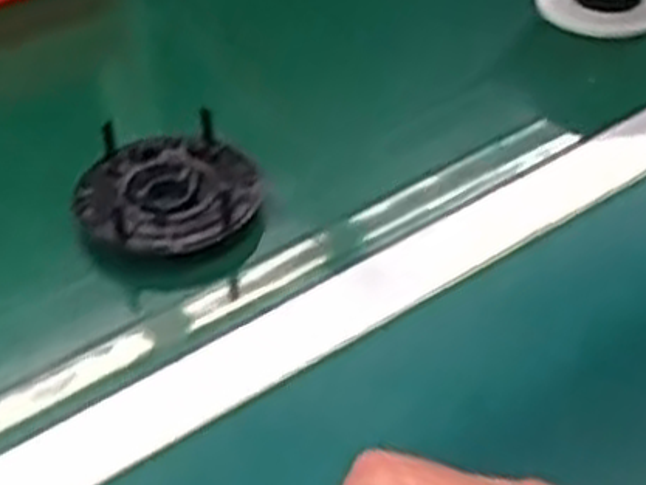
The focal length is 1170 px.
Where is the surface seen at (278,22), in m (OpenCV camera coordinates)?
(-0.042, -0.205, 1.085)

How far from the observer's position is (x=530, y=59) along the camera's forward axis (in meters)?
0.86

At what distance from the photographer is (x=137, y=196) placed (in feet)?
2.09

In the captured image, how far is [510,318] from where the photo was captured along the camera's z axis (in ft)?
2.02

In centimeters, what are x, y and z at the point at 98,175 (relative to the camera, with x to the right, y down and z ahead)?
(-12.5, -3.7, 64.3)

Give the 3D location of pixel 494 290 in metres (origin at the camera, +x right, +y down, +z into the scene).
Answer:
(0.088, 0.024, 0.616)

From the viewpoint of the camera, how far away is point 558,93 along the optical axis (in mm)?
884

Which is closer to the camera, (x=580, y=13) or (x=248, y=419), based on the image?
(x=248, y=419)

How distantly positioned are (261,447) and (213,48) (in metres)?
0.70

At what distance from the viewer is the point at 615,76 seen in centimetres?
83.3

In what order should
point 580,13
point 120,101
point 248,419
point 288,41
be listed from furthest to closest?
point 288,41 → point 120,101 → point 580,13 → point 248,419

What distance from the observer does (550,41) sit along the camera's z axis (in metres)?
0.82

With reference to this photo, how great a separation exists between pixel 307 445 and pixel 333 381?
3.3 cm

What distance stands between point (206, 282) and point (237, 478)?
117 mm

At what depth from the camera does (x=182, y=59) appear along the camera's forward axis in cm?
122.5

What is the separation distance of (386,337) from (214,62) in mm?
653

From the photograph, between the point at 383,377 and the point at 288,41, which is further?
the point at 288,41

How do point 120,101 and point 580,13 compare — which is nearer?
point 580,13

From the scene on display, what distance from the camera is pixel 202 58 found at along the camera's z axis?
1.20 meters

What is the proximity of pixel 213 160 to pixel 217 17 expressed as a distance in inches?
20.26

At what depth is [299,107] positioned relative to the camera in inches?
45.98

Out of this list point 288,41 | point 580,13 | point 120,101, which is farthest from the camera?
point 288,41

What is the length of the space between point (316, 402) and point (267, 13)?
594 mm
